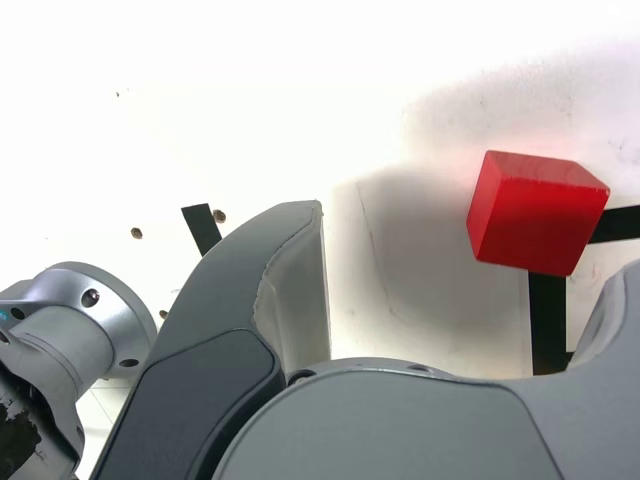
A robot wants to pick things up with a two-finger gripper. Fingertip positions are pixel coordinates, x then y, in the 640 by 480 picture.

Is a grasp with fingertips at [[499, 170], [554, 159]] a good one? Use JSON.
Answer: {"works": false, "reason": "too_narrow"}

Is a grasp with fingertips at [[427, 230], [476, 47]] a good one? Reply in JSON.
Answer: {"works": false, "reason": "misses"}

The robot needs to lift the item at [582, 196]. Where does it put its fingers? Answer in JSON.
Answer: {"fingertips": [[500, 270], [541, 117]]}

